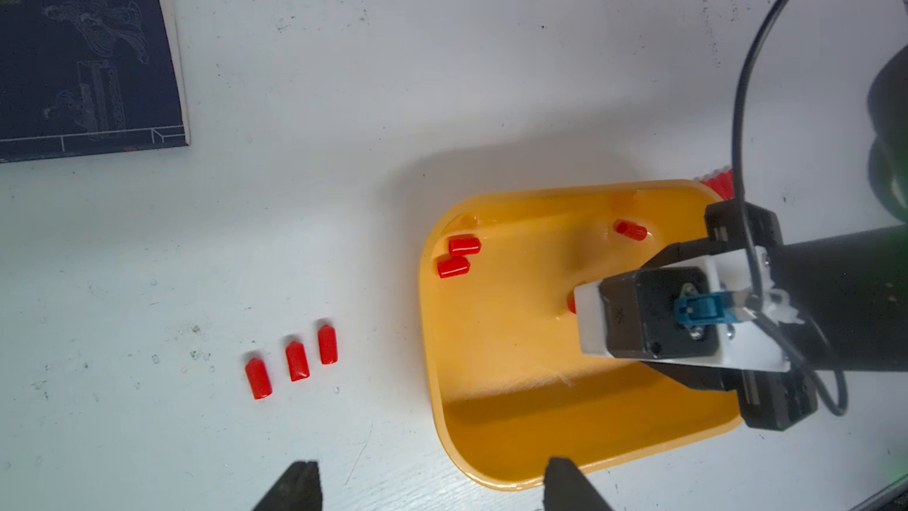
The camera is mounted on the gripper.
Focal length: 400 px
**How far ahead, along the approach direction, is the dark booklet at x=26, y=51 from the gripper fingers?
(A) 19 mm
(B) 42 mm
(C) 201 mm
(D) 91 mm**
C

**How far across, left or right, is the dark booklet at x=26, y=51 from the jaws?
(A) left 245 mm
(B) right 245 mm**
A

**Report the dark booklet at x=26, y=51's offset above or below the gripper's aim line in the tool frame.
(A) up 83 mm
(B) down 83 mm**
A

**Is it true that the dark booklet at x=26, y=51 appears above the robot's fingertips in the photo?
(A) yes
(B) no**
A

